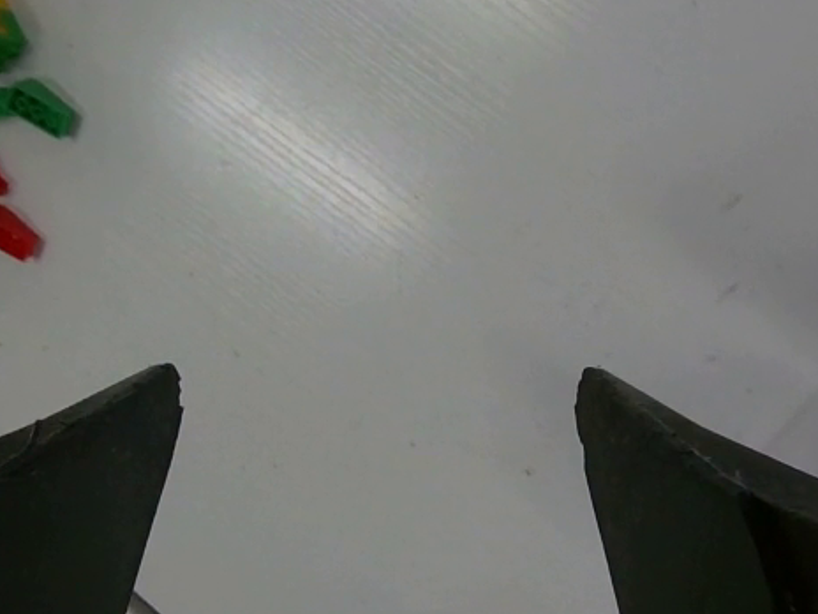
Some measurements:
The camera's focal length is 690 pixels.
Ignoring the half of the frame that the red lego at (0, 228) is in, which half remains to look at, right or left? -> right
If a hook dragged the red lego at (0, 228) horizontally until it reached the nearer side edge of the picture, would it move right or left? -> left
